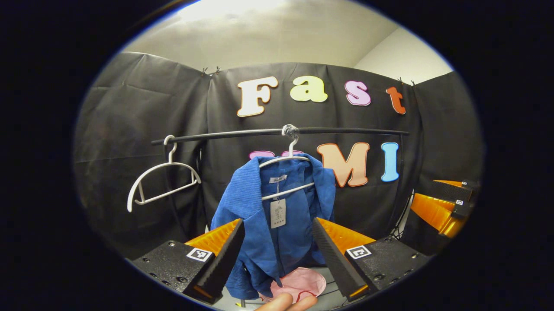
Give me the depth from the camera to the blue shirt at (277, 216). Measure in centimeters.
~32.2 centimeters
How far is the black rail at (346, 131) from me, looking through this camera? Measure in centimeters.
~33.7 centimeters
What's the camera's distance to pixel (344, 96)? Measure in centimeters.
~68.9 centimeters
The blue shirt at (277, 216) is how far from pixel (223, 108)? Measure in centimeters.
~78.0 centimeters
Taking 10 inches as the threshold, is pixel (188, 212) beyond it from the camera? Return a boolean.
true
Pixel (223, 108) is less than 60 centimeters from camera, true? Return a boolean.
false
